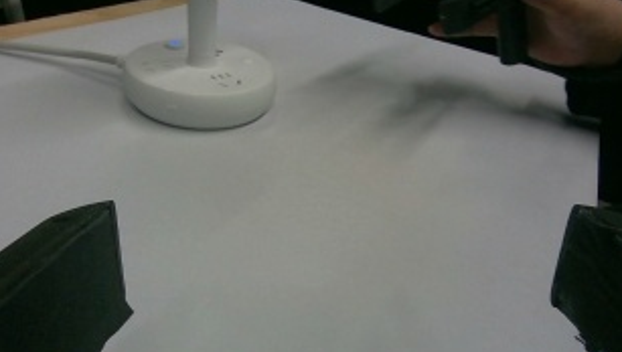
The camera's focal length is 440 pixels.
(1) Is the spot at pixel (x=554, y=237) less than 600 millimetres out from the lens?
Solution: yep
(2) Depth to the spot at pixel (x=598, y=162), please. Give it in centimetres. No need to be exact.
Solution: 39 centimetres
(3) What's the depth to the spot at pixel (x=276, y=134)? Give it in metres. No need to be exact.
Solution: 0.33 metres
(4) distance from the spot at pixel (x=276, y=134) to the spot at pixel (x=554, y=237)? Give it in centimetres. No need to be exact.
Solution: 20 centimetres
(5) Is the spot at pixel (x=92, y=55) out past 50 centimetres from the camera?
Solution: nope
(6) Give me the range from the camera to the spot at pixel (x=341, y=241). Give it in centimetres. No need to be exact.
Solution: 24 centimetres
